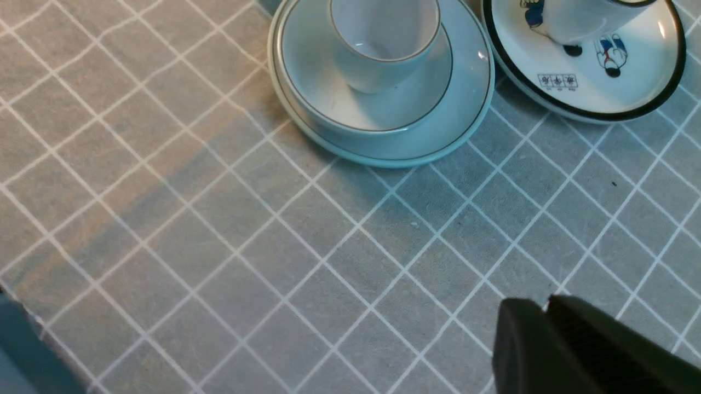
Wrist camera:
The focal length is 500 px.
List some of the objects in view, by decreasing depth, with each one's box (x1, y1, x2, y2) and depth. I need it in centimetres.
1. white plate with black rim: [482, 0, 686, 123], 45.1 cm
2. light blue plate: [268, 0, 495, 168], 40.2 cm
3. white cup: [329, 0, 440, 94], 35.4 cm

